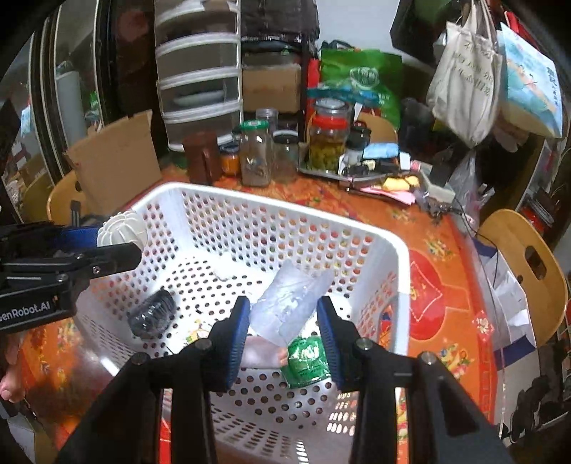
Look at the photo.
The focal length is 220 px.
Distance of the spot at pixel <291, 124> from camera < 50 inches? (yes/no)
yes

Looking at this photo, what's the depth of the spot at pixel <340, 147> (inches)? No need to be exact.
~19 inches

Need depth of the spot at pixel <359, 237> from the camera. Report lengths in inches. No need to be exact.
~8 inches

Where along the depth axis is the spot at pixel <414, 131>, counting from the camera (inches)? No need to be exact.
~31 inches

